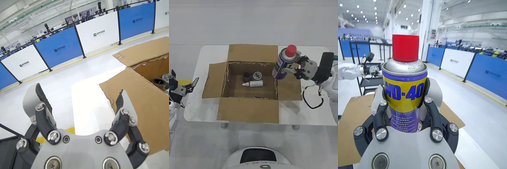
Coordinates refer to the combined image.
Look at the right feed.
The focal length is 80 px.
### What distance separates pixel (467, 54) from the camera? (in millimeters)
About 2774 millimeters from the camera.

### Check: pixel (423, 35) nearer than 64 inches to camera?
no

